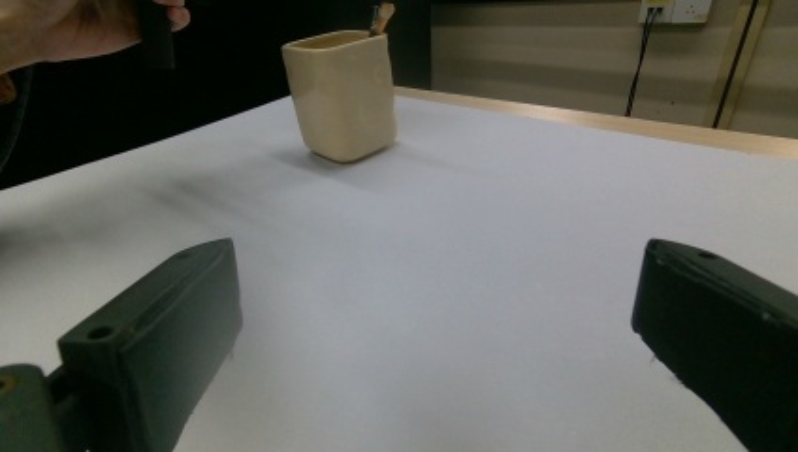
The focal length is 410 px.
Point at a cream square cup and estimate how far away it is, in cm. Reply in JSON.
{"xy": [335, 61], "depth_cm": 35.5}
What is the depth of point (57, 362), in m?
0.229
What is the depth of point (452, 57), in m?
1.713
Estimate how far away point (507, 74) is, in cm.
159.5
